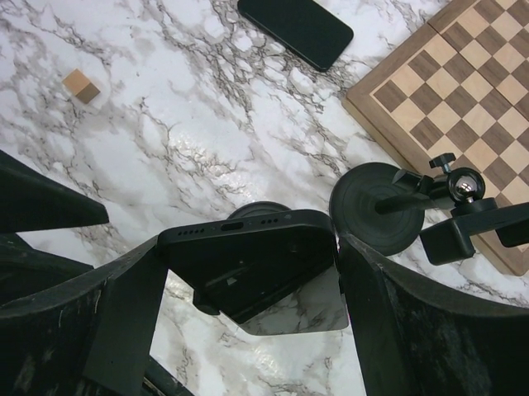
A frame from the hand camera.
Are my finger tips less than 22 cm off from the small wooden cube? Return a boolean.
False

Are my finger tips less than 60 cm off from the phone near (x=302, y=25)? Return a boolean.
True

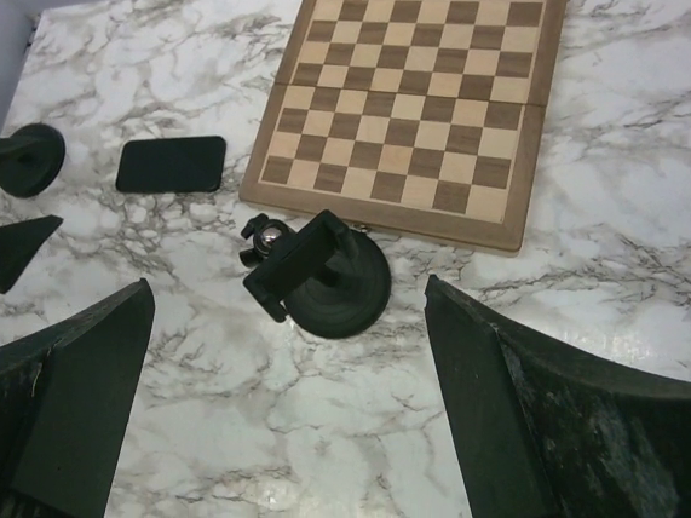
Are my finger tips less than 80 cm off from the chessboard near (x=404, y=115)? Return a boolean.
True

